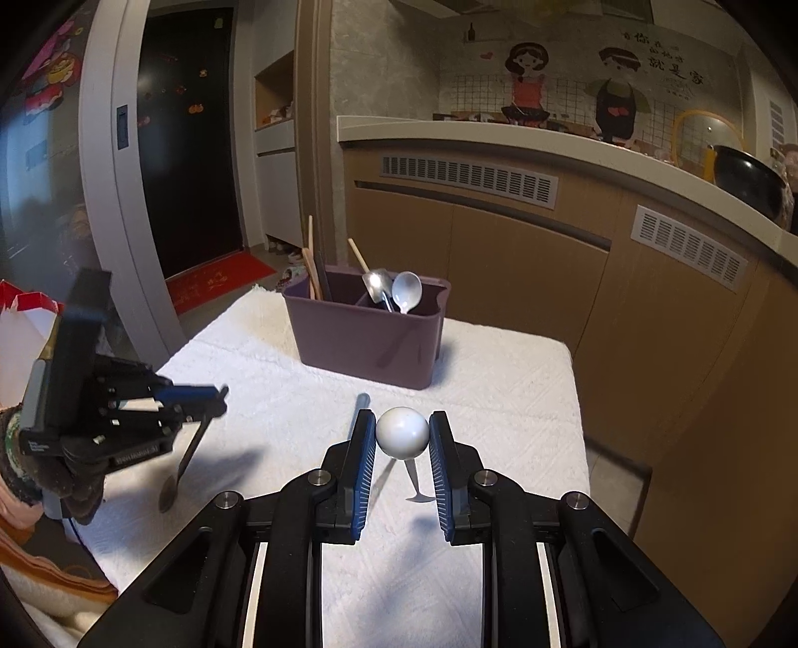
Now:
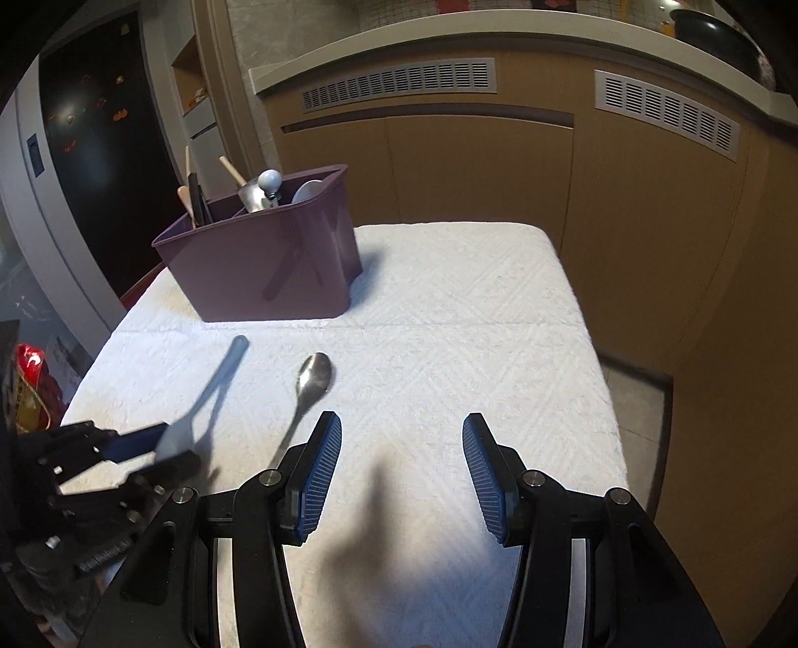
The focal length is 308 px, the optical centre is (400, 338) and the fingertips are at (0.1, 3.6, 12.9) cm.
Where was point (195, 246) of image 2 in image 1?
[324, 314]
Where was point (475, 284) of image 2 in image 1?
[515, 385]
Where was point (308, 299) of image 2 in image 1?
[401, 373]
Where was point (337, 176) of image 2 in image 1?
[447, 296]
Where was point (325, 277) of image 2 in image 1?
[424, 364]
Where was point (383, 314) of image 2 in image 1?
[454, 395]
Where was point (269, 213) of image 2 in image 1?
[401, 316]
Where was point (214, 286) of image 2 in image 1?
[328, 345]
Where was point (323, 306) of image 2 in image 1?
[412, 380]
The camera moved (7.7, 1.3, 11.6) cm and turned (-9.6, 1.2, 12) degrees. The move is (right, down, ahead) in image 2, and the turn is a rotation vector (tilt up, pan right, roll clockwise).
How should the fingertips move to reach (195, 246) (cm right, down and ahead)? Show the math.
Match in image 1: (324, 314)
Lens distortion: too large to triangulate
Estimated depth ≈ 20.6 cm
Right of the camera ≈ -17.0 cm
Down from the camera ≈ -7.6 cm
From the fingertips = (right, down, depth) − fingertips = (-17.0, -7.6, 20.6) − (0.1, 3.6, 12.9) = (-17.1, -11.2, 7.7) cm
If I closed now, would that point be between the fingertips? no
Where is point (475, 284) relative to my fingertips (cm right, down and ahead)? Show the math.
Match in image 1: (515, 385)
Lens distortion: too large to triangulate
Estimated depth ≈ 25.9 cm
Right of the camera ≈ 6.5 cm
Down from the camera ≈ -4.7 cm
From the fingertips = (right, down, depth) − fingertips = (6.5, -4.7, 25.9) − (0.1, 3.6, 12.9) = (6.4, -8.3, 13.0) cm
If I closed now, would that point be between the fingertips? no
